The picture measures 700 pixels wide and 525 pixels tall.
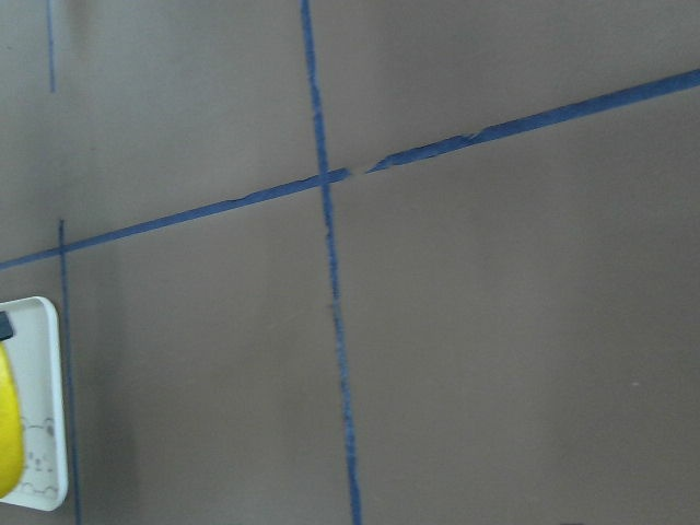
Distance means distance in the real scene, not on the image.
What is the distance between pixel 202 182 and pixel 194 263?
0.077m

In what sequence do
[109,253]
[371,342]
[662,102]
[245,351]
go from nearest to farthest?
[662,102] < [371,342] < [245,351] < [109,253]

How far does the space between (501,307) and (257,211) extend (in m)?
0.225

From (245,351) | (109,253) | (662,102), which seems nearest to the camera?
(662,102)

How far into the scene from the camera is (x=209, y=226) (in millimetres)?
474

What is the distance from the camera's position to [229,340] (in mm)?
461

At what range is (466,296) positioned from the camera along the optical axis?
35.9 centimetres

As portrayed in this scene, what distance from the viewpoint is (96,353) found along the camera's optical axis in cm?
54.8

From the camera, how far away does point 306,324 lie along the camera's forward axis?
42.1cm

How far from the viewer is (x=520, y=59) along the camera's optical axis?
0.344 meters

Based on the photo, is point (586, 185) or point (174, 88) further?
point (174, 88)

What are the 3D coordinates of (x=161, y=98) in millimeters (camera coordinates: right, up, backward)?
(-191, 163, -509)

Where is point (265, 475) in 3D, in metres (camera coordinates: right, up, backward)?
(-0.075, -0.186, -0.438)

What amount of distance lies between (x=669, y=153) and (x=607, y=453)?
0.614 feet

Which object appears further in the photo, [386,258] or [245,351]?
[245,351]

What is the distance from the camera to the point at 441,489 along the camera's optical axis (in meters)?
0.364

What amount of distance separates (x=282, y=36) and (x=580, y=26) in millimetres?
240

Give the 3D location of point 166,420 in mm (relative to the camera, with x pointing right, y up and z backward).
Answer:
(-181, -157, -496)

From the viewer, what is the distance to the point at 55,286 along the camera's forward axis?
58.5 centimetres

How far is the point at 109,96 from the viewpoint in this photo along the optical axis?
54.7 cm

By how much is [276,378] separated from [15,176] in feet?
1.491

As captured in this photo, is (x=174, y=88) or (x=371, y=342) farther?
(x=174, y=88)

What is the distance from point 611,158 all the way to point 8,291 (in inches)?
26.74
